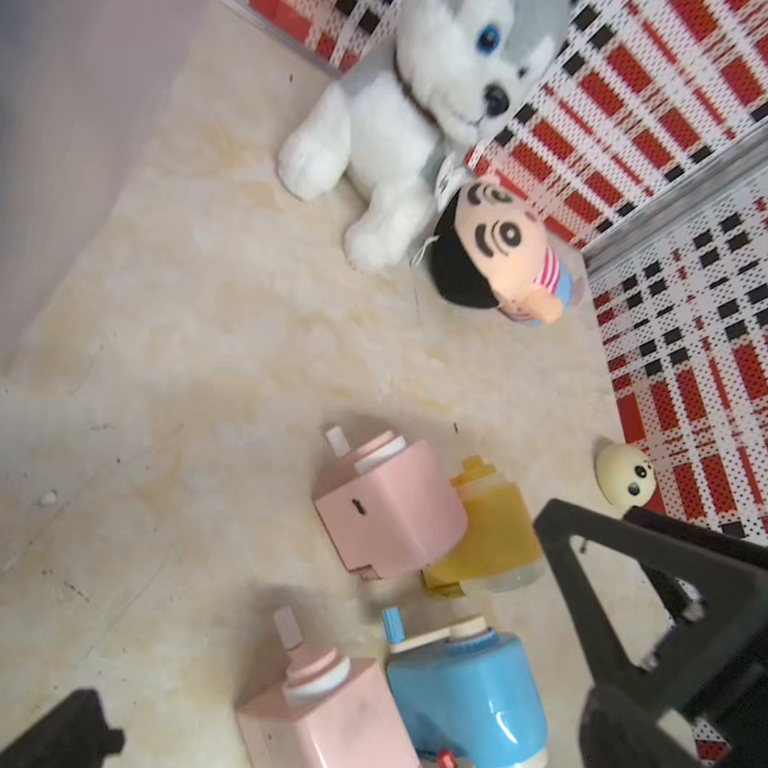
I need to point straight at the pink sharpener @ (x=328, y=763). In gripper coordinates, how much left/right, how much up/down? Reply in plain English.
Move 0.004 m left and 0.128 m down.
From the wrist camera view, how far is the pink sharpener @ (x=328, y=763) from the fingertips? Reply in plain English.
Close to 0.146 m.
